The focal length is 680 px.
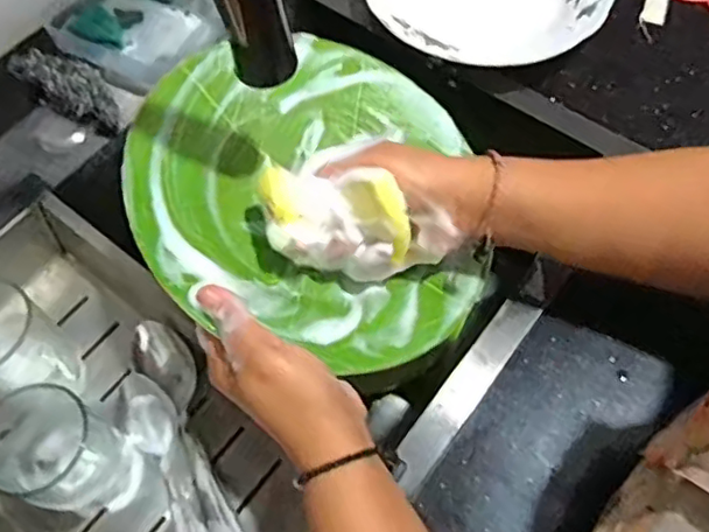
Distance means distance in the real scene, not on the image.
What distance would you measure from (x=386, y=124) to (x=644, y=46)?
0.800 feet

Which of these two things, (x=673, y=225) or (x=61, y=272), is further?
(x=61, y=272)

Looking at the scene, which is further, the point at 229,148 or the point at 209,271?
the point at 229,148

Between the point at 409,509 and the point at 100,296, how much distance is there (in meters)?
0.305

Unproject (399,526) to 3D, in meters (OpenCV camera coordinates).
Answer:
(0.024, 0.138, 0.363)

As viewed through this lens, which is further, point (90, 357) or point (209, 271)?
point (90, 357)

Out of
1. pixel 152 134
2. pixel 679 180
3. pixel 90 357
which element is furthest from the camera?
pixel 90 357

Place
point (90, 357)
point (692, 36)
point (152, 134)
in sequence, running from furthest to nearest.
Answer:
point (692, 36)
point (90, 357)
point (152, 134)

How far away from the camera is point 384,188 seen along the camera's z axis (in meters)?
0.389

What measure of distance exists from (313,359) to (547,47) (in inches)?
12.98

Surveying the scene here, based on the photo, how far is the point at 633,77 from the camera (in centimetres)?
54.9

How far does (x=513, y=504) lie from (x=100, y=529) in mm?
274

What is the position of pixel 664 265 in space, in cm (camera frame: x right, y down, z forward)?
(18.2, -0.1, 38.9)

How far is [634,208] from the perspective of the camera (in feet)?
1.274

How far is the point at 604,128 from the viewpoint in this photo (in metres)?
0.523

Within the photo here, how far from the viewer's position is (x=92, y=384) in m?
0.504

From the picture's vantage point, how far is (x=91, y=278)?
1.796 ft

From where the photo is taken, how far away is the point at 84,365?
1.663ft

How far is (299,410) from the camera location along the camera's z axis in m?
0.358

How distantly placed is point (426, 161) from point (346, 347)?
0.123 meters

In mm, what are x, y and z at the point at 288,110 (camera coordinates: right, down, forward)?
(-47, -112, 484)

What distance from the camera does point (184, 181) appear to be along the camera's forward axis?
1.404 feet

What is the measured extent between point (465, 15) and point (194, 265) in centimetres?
33.5
